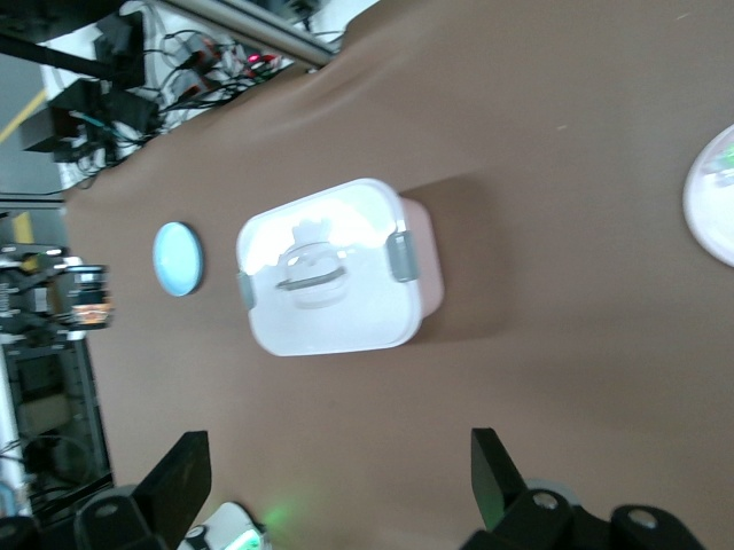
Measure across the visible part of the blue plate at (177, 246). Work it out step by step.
Physical span: about 18.9 cm
Edges: (178, 222), (178, 296)
Span in the image = 296 - 222 = 74 px
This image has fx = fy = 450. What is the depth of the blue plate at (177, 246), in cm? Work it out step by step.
Distance = focal length * physical span / span in the image = 450 * 18.9 / 74 = 114.9 cm
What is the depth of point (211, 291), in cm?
108.0
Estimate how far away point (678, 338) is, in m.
0.553
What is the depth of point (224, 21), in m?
0.622
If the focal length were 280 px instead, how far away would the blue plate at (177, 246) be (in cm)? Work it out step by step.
Distance = focal length * physical span / span in the image = 280 * 18.9 / 74 = 71.5 cm
